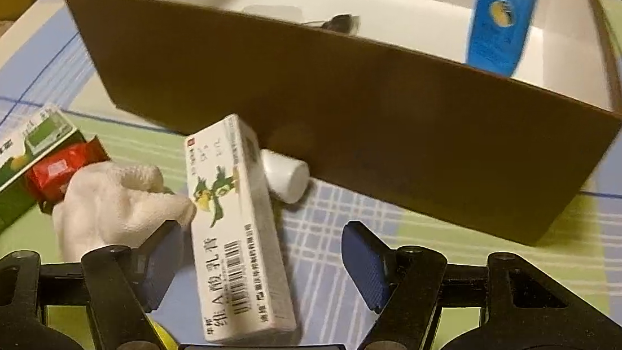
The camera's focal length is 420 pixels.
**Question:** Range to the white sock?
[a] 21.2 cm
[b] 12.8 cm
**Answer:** a

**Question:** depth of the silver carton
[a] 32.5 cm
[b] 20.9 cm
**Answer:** b

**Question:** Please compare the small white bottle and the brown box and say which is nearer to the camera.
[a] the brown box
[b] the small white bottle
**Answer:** a

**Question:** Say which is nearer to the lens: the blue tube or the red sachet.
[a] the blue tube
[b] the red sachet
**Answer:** a

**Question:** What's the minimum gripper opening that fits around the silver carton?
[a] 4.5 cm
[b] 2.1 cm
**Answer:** a

